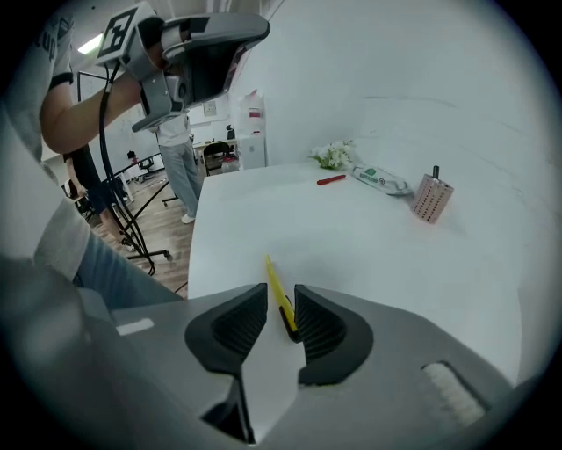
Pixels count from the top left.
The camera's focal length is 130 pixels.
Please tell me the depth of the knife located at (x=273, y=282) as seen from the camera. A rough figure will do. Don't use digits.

five inches

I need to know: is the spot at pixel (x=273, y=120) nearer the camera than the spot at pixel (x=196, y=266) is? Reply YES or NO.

NO

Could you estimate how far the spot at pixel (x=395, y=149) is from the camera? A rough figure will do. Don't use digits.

thirteen inches

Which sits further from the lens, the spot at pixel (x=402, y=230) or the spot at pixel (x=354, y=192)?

the spot at pixel (x=354, y=192)

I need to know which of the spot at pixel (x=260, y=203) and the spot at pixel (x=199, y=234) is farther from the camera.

the spot at pixel (x=260, y=203)

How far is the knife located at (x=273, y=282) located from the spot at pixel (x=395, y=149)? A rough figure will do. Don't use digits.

twenty-one inches

